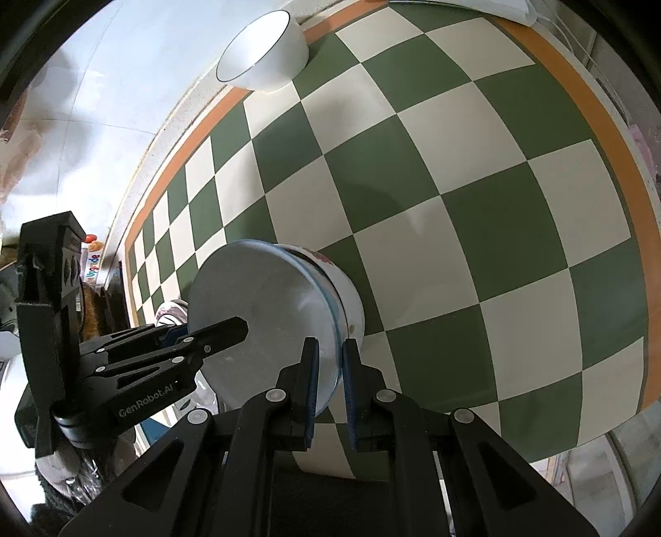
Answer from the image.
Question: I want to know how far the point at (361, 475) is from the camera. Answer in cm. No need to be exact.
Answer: Roughly 22 cm.

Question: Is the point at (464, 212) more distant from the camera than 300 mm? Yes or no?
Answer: no

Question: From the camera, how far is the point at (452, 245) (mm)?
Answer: Roughly 167 mm.

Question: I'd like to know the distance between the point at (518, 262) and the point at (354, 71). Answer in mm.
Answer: About 223 mm apart.

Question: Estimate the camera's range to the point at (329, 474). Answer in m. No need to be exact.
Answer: 0.24 m.

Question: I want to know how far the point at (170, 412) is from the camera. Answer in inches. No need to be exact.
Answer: It's about 18 in away.

